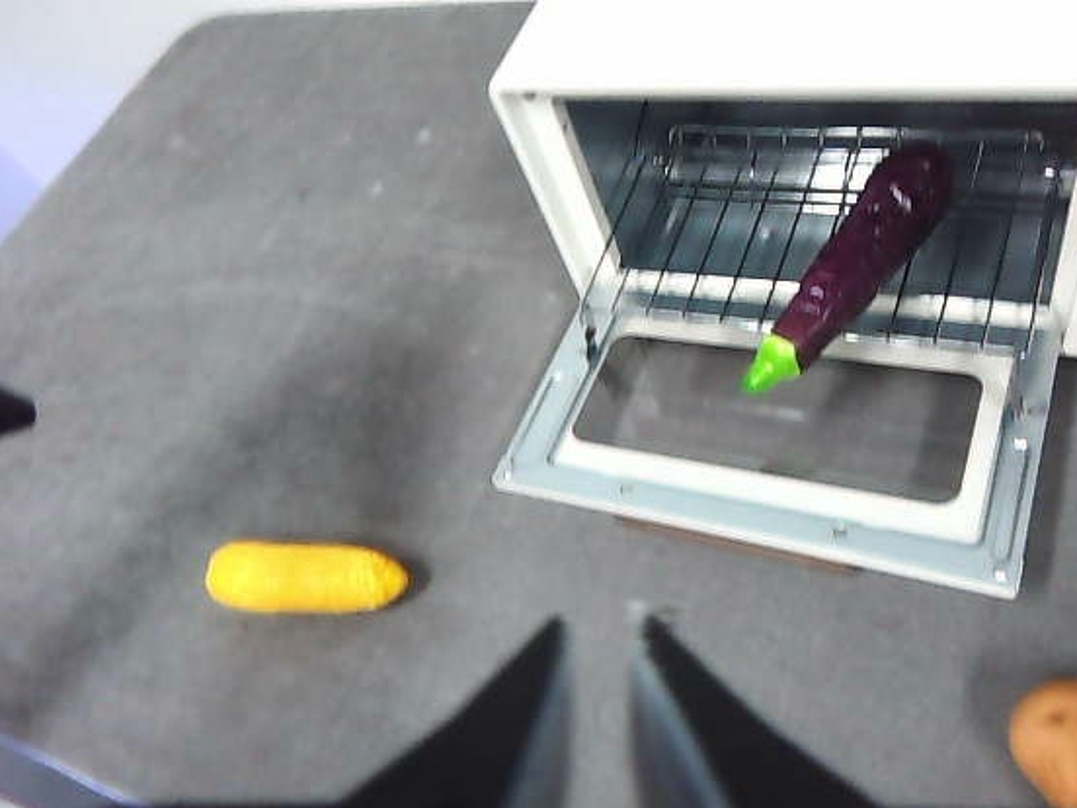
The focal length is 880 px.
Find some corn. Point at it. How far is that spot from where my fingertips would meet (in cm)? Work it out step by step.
Where the fingertips would meet: at (606, 635), depth ≈ 13.4 cm
Corn: at (250, 574), depth ≈ 53.4 cm
Ahead = object depth − fingertip depth = 53.4 − 13.4 = 40.0 cm
Right of the fingertips ≈ -21.5 cm
Down from the fingertips ≈ 4.0 cm
Distance = √(ahead² + right² + down²) = √(40.0² + (-21.5)² + 4.0²) = 45.6 cm
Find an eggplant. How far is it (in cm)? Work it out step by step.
Location: (906, 196)
Opposite edges: (784, 378), (938, 146)
Size in the image = √((938 − 784)² + (378 − 146)²) = 278 px
Real size ≈ 14.3 cm
Distance = focal length × real size ÷ size in the image = 880 × 14.3 ÷ 278 = 45.3 cm
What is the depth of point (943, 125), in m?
0.55
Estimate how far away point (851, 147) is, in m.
0.57
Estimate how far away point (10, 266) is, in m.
0.85
